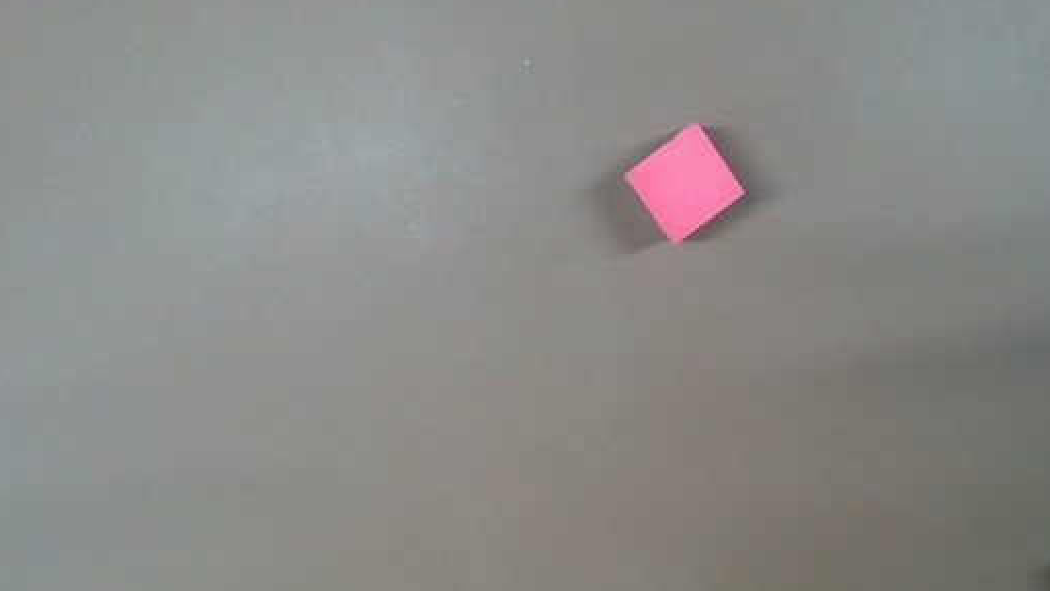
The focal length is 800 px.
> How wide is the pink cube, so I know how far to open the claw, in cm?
About 6.0 centimeters.
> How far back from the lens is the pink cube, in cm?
About 54.5 centimeters.
